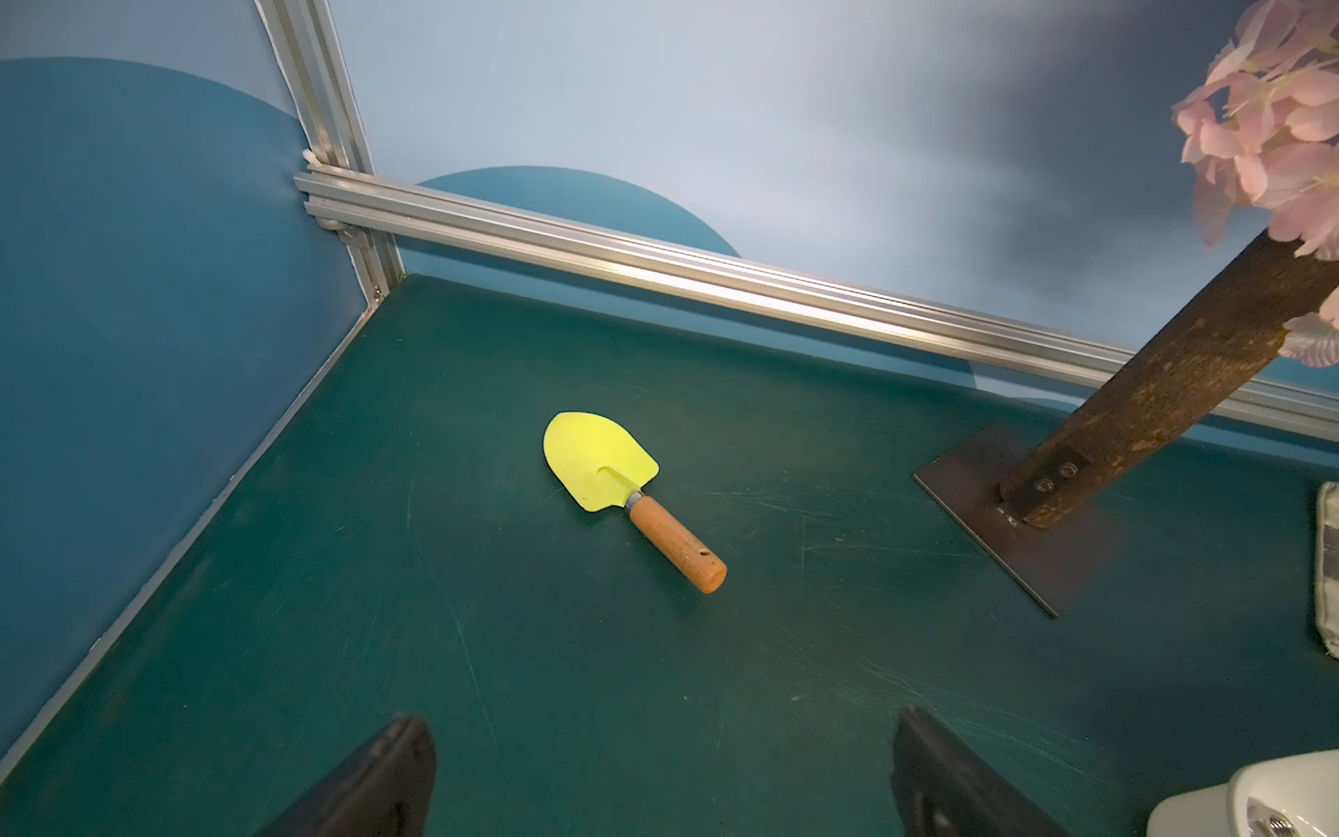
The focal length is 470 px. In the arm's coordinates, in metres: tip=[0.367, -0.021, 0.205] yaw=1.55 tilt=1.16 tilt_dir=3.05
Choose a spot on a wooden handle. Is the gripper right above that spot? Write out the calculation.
Wooden handle: at (676, 542)
Spot straight below the gripper: (603, 805)
Gap right in the picture: about 0.037 m
Gap up in the picture: about 0.132 m
Picture right, in the arm's axes = (cos(yaw), sin(yaw)) = (cos(1.55), sin(1.55)) = (0.021, 1.000)
Picture up, in the arm's axes = (-sin(yaw), cos(yaw)) = (-1.000, 0.021)
Move = gap right * picture right + gap up * picture up = 0.037 * (0.021, 1.000) + 0.132 * (-1.000, 0.021) = (-0.131, 0.040) m
New position = tip + move = (0.367, -0.021) + (-0.131, 0.040) = (0.236, 0.019) m
Distance to move = sqrt((-0.131)^2 + 0.040^2) = 0.137 m
Lined up (within 0.02 m)? 0.137 >= 0.02, so no
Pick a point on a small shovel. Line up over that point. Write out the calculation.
Small shovel: at (602, 466)
Spot straight below the gripper: (603, 805)
Gap right in the picture: about -0.016 m
Gap up in the picture: about 0.201 m
Picture right, in the arm's axes = (cos(yaw), sin(yaw)) = (cos(1.55), sin(1.55)) = (0.021, 1.000)
Picture up, in the arm's axes = (-sin(yaw), cos(yaw)) = (-1.000, 0.021)
Move = gap right * picture right + gap up * picture up = -0.016 * (0.021, 1.000) + 0.201 * (-1.000, 0.021) = (-0.201, -0.012) m
New position = tip + move = (0.367, -0.021) + (-0.201, -0.012) = (0.166, -0.033) m
Distance to move = sqrt((-0.201)^2 + (-0.012)^2) = 0.201 m
Lined up already (within 0.02 m)? 0.201 >= 0.02, so no
